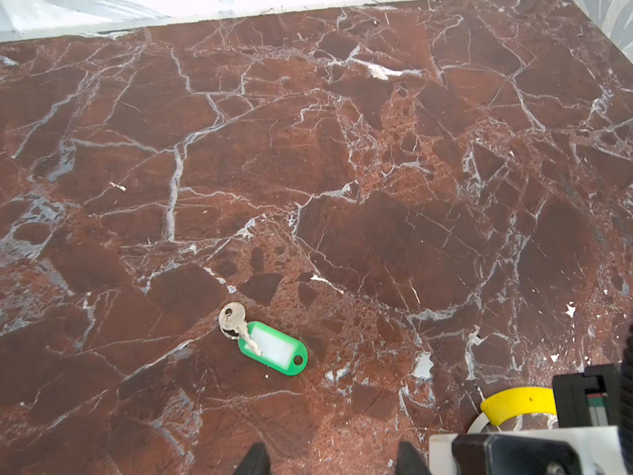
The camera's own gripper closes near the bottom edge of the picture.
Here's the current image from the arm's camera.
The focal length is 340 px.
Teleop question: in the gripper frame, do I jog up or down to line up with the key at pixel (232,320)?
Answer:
Down.
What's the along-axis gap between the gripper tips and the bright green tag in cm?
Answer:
About 11.4 centimeters.
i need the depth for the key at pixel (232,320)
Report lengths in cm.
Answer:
About 22.6 centimeters.
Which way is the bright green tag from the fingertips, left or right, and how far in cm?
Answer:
Left by 3.1 centimeters.
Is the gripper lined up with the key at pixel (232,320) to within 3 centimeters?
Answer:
Nope.
